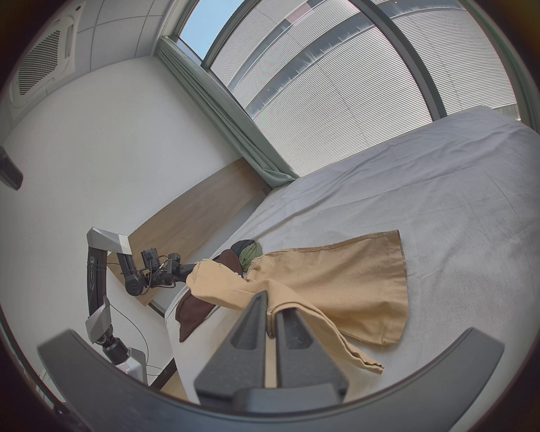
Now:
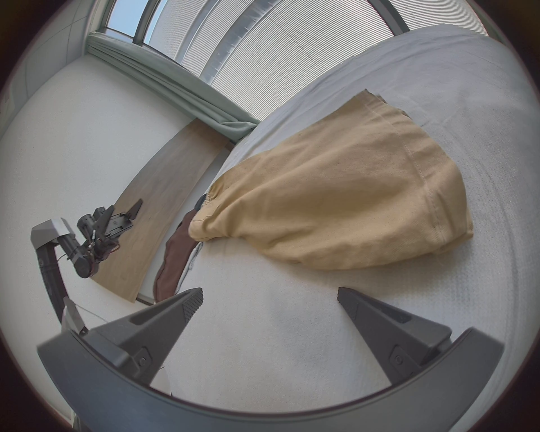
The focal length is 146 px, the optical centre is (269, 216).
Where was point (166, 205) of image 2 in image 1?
[200, 230]
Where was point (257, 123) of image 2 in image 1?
[295, 178]
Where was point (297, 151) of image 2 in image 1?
[333, 261]
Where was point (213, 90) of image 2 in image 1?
[263, 139]
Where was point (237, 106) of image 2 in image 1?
[281, 158]
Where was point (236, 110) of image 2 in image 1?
[279, 161]
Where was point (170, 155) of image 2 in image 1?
[214, 186]
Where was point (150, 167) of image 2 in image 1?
[194, 192]
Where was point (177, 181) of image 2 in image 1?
[215, 211]
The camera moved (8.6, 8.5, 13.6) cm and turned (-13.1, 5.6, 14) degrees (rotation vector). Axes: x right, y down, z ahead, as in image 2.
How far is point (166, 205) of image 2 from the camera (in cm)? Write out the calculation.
Match in image 1: (200, 230)
Lens distortion: too large to triangulate
Estimated depth ≈ 84.6 cm
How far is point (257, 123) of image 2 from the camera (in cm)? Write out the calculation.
Match in image 1: (295, 178)
Lens distortion: too large to triangulate
Estimated depth ≈ 109.7 cm
